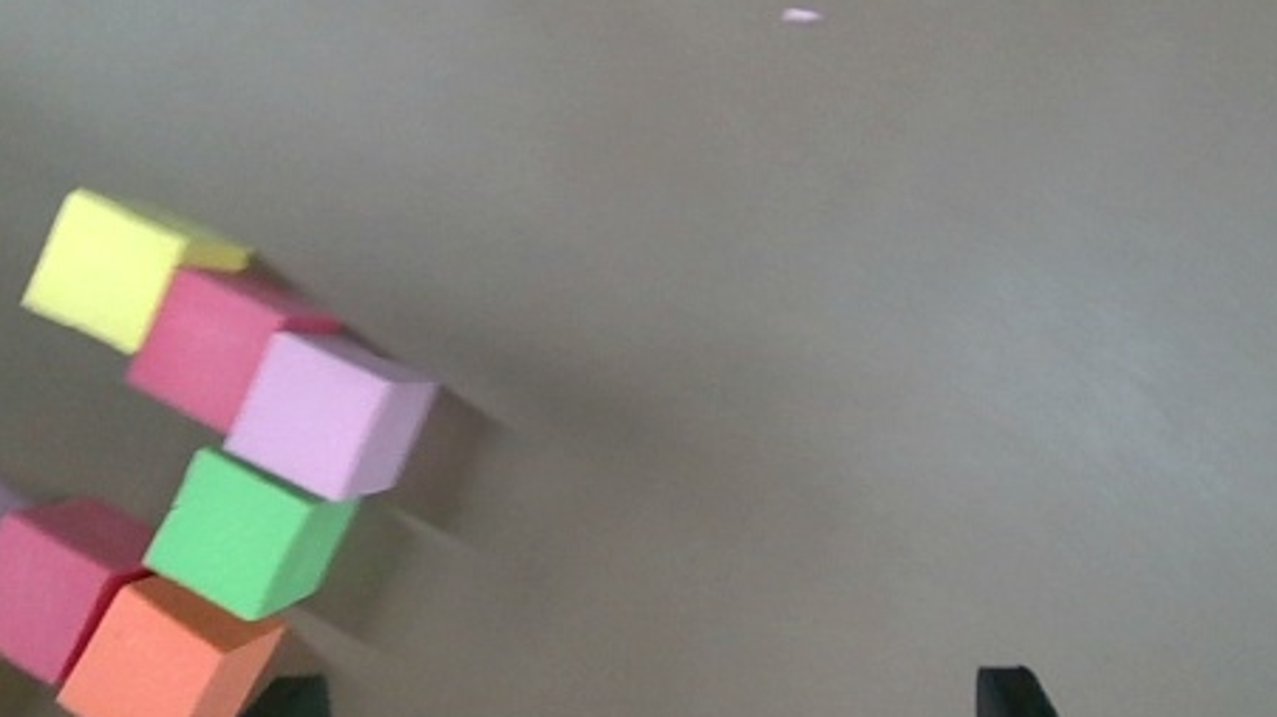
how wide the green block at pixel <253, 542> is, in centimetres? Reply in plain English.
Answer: The green block at pixel <253, 542> is approximately 7.7 centimetres in width.
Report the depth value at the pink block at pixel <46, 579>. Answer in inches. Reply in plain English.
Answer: From the lens, the pink block at pixel <46, 579> is about 19.7 inches away.
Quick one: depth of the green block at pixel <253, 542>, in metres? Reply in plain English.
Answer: The green block at pixel <253, 542> sits 0.490 metres from the camera.
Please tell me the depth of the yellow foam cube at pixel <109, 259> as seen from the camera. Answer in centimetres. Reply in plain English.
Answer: The z-distance from the camera to the yellow foam cube at pixel <109, 259> is 50.4 centimetres.
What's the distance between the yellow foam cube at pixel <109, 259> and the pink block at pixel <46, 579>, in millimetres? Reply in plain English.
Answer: distance from the yellow foam cube at pixel <109, 259> to the pink block at pixel <46, 579> is roughly 150 millimetres
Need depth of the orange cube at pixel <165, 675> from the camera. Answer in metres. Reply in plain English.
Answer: Relative to the camera, the orange cube at pixel <165, 675> sits at a depth of 0.492 metres.
